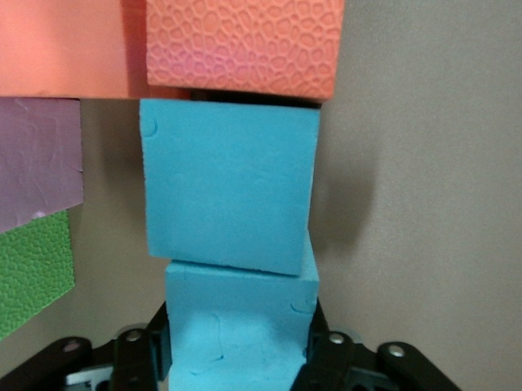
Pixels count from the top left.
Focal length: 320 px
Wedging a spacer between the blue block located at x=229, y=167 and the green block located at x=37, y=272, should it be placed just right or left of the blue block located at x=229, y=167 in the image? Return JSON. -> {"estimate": "left"}
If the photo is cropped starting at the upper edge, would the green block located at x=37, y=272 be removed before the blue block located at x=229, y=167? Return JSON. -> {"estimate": "no"}
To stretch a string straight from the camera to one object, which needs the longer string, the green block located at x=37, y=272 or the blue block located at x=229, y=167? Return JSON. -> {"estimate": "the green block"}
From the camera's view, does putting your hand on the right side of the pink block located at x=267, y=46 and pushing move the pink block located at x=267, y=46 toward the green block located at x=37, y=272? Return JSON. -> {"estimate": "yes"}
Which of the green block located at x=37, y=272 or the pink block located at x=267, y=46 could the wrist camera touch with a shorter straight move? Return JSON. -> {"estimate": "the pink block"}
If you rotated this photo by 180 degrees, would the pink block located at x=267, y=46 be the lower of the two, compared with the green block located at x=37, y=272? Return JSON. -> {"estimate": "yes"}
